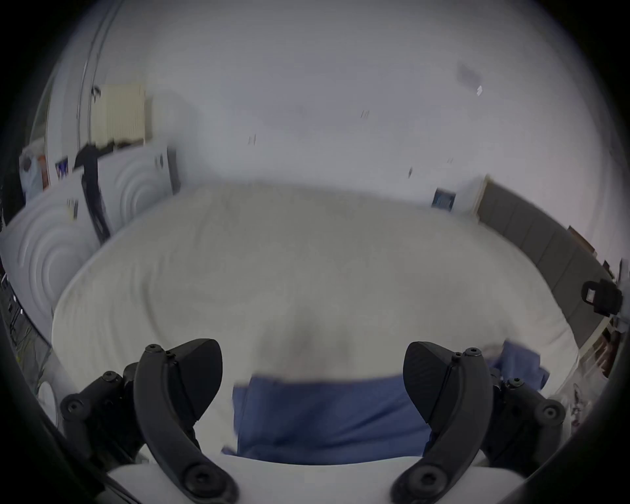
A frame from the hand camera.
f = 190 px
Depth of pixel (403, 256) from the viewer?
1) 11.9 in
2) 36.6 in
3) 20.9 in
3)
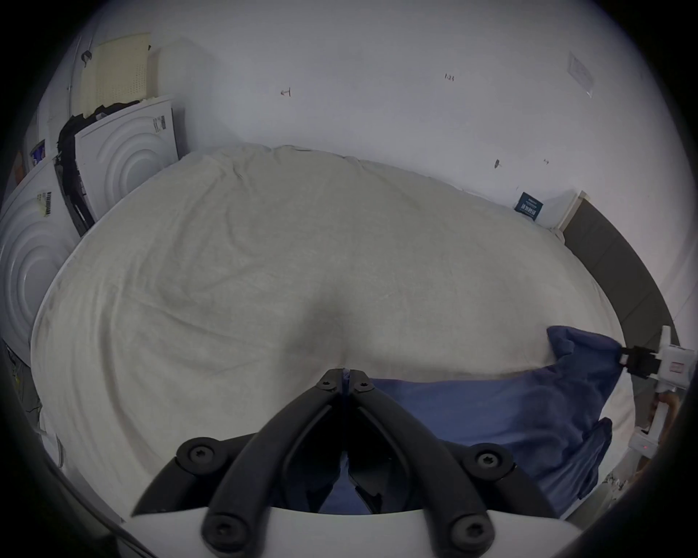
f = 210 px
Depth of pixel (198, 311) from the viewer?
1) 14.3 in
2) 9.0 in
2)
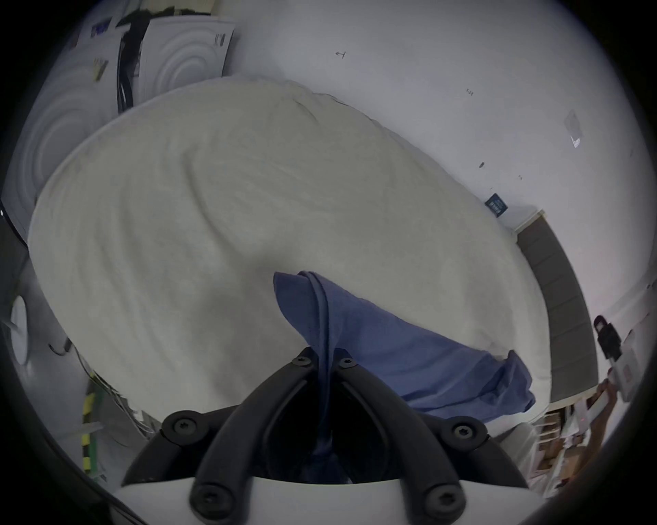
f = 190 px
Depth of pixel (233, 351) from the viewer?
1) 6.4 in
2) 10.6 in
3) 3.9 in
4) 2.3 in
1)
